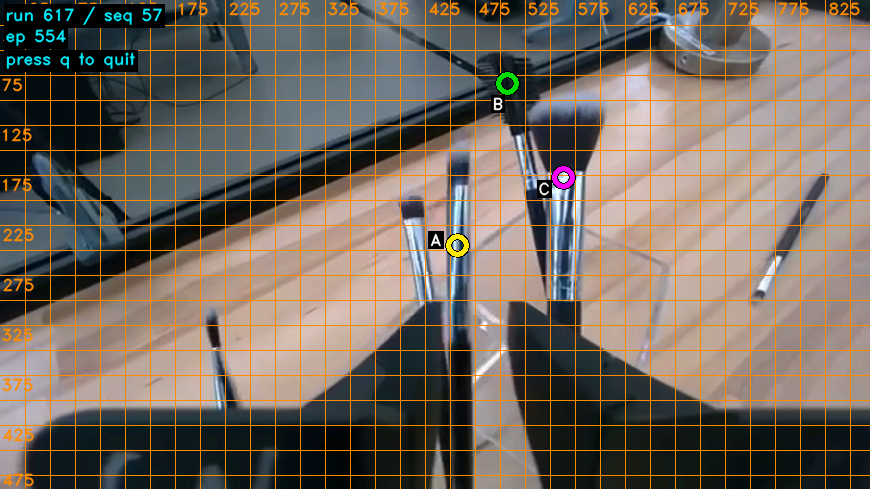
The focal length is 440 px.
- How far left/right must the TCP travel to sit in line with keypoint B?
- right: 1.4 centimetres
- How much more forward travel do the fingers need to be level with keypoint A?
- approx. 2.9 centimetres
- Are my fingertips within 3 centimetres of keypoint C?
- no
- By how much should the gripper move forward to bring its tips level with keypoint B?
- approx. 7.2 centimetres
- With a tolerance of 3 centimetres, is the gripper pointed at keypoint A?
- yes
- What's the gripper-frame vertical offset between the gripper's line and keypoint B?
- up: 5.7 centimetres
